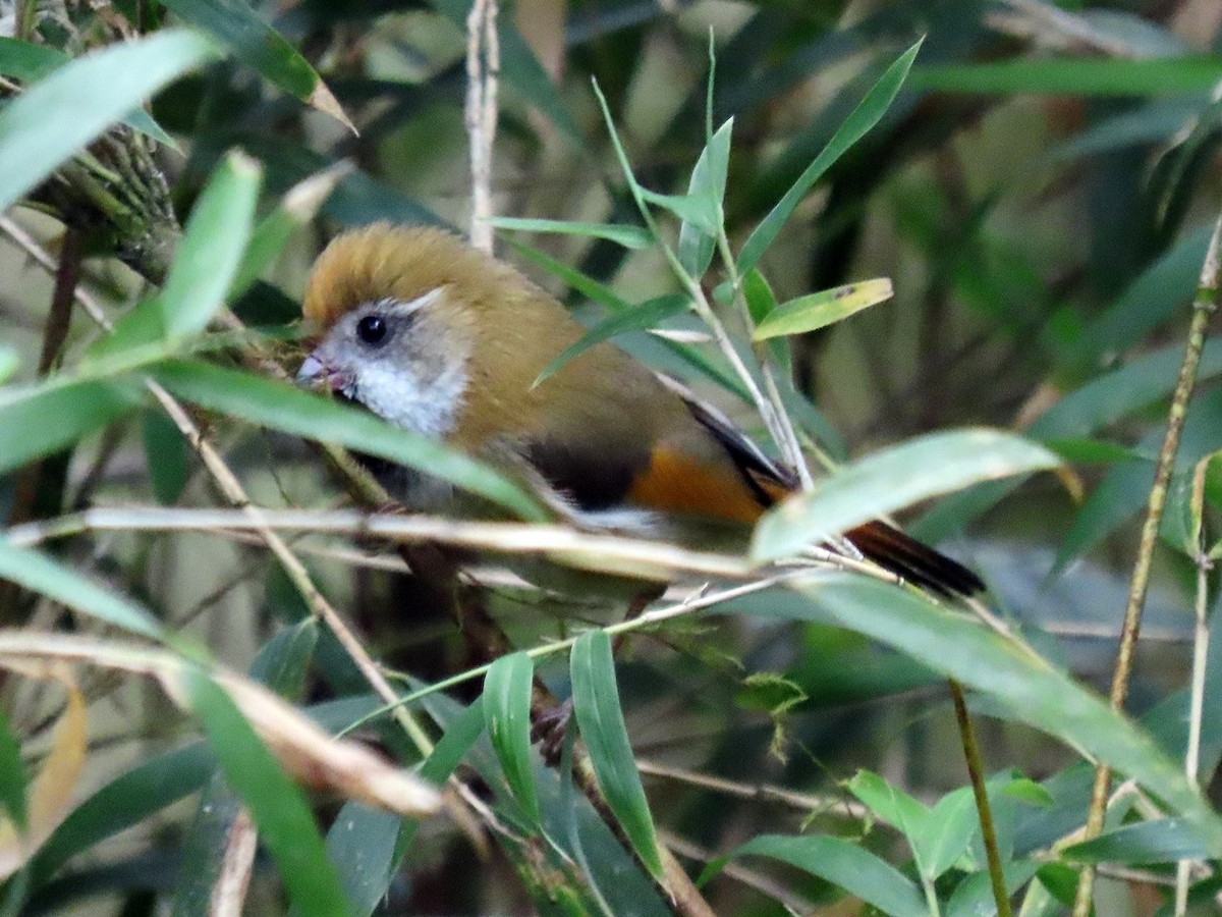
Q: What length does the green leaf @ [336, 427] have?
A: 5.2 centimetres
Q: The green leaf @ [336, 427] is how far from the camera?
A: 27.5 centimetres
